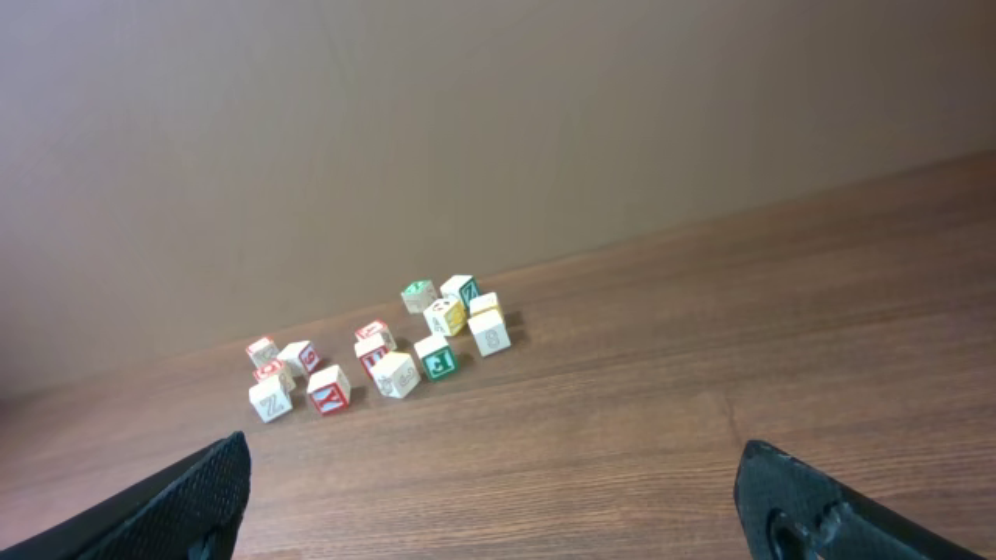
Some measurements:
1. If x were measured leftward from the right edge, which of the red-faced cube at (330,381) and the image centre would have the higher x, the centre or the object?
the object
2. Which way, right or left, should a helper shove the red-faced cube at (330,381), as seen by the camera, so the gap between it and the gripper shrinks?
right
